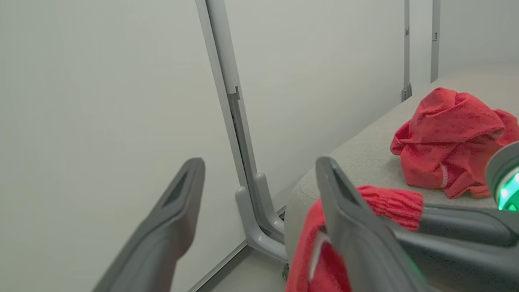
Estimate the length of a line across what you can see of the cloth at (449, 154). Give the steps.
Physical size: about 13.9 cm
Edge pixels: (433, 188), (477, 99)
Apparent size = sqrt((477 - 433)^2 + (188 - 99)^2) = 99 px
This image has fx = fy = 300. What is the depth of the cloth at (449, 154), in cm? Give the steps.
Depth = focal length * physical size / apparent size = 300 * 13.9 / 99 = 42.1 cm
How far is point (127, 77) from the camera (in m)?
0.548
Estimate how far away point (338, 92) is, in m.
1.112
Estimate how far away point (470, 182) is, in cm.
40.3
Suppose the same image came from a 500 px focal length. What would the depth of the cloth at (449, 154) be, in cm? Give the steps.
Depth = focal length * physical size / apparent size = 500 * 13.9 / 99 = 70.2 cm
